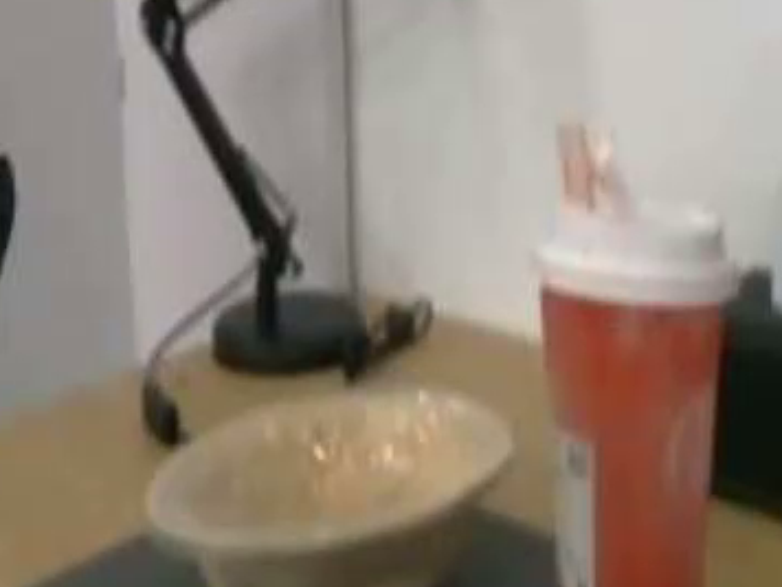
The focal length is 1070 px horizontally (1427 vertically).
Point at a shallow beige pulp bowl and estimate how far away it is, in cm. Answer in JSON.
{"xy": [326, 561], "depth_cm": 53.3}
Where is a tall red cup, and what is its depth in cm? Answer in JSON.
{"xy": [633, 286], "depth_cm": 41.7}
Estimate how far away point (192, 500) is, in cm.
57.6
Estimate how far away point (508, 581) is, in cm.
61.4
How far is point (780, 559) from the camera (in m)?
0.64
